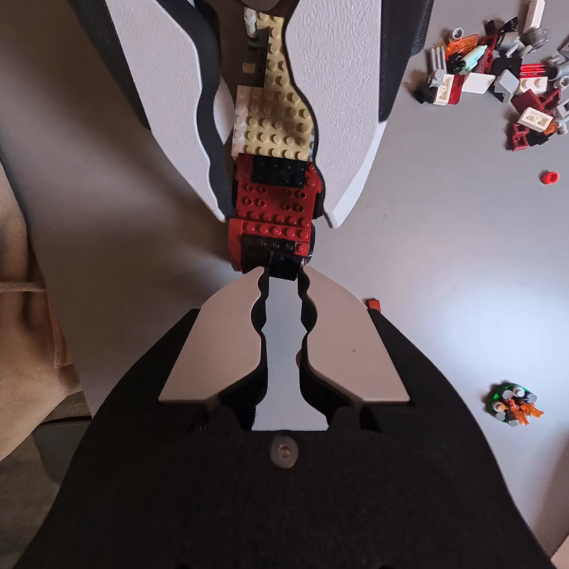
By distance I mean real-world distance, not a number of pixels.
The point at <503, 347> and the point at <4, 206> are 37.7 centimeters apart.
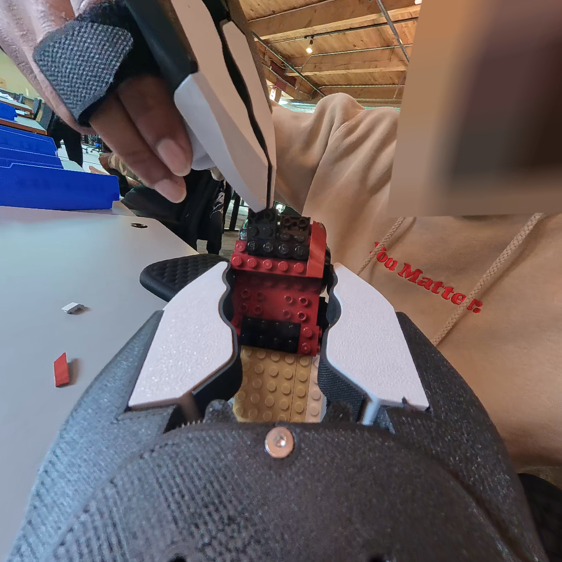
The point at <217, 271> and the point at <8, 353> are 22.3 centimeters apart.
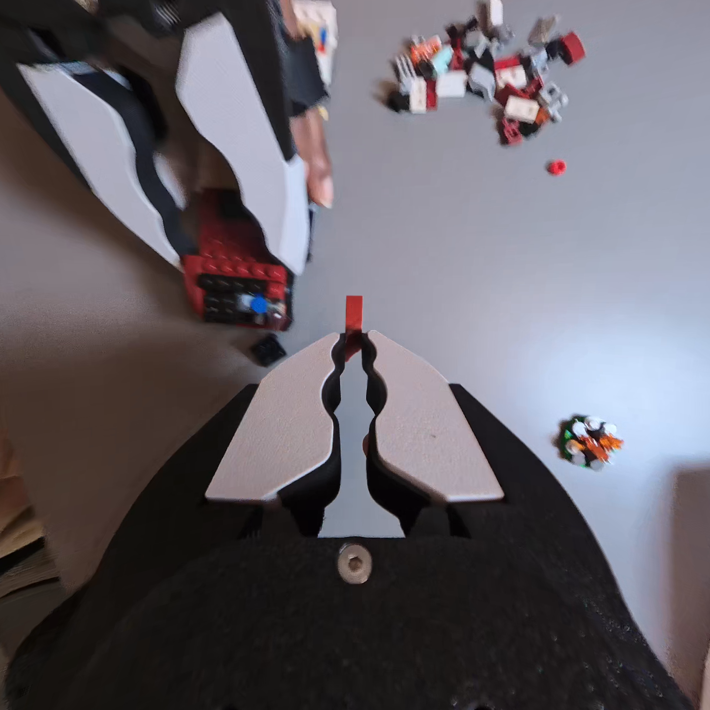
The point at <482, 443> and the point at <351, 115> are 20.2 centimeters apart.
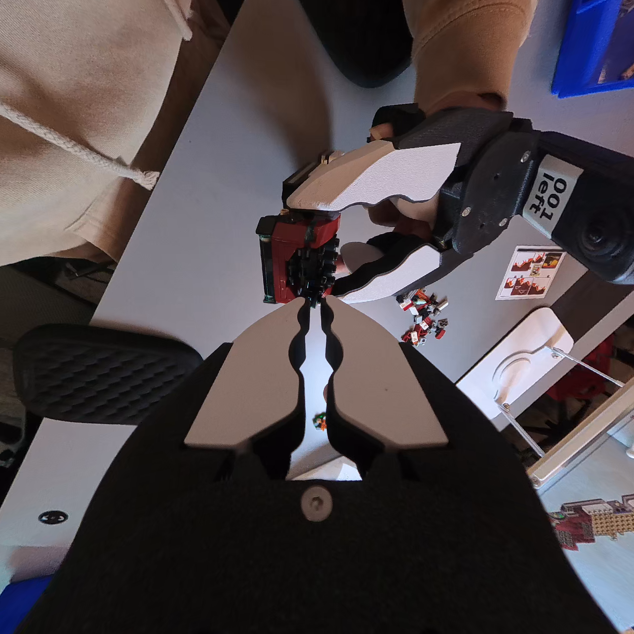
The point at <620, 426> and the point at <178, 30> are 57.2 centimeters apart.
